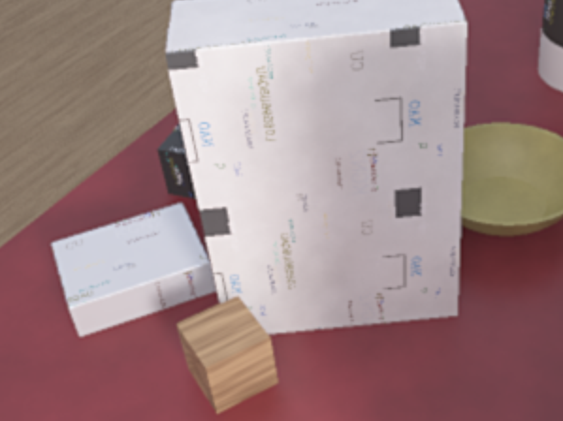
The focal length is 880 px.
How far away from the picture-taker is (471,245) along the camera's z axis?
2.016 feet

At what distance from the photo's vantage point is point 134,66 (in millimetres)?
2799

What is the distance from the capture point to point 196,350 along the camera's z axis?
0.510 m

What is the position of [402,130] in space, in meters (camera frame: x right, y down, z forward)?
(0.065, -0.043, 0.472)

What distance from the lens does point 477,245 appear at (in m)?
0.614

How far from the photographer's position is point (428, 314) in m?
0.563

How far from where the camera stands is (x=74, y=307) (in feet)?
1.872

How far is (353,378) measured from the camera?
0.534 metres

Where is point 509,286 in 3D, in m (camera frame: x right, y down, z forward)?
(0.152, 0.051, 0.579)

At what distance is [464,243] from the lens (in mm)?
617

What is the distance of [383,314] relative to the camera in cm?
56.1

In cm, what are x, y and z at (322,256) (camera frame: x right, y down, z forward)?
(2.5, 2.8, 52.8)
